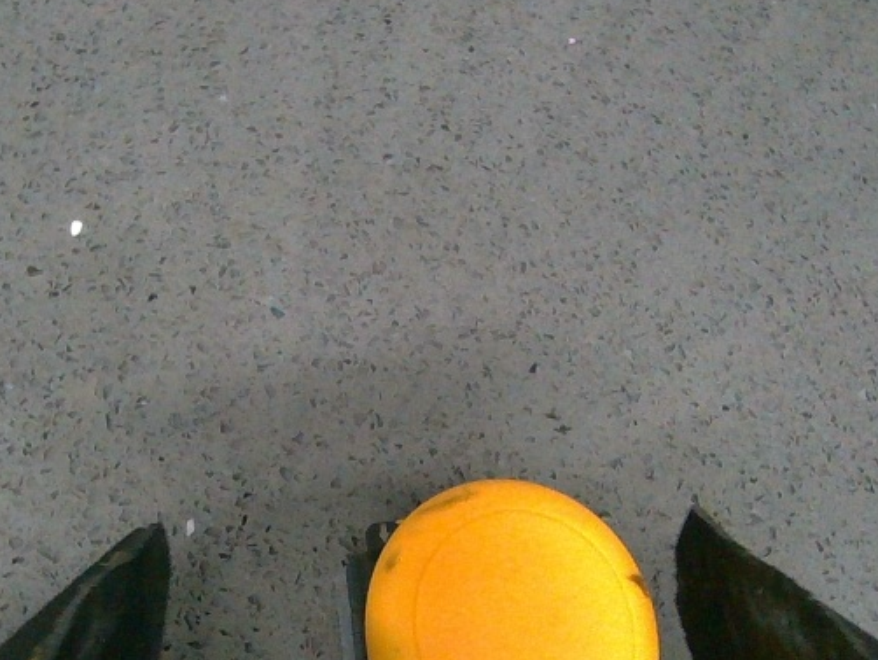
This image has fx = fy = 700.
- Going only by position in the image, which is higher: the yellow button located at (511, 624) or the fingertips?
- The fingertips.
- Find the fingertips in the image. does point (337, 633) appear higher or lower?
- Lower.
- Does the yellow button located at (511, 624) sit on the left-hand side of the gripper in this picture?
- No.
